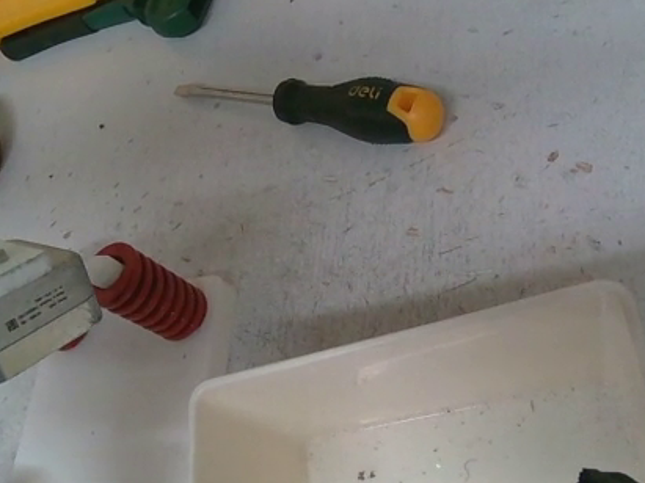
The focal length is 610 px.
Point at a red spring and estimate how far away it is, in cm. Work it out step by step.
Location: (148, 294)
Edges: (132, 320), (161, 266)
Span in pixels = sqrt((161 - 132)^2 + (320 - 266)^2) = 61 px
True span ≈ 2.8 cm
Depth = focal length * true span / span in pixels = 610 * 2.8 / 61 = 28.0 cm
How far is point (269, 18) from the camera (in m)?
0.385
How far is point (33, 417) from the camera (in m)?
0.340
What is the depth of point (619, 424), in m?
0.213
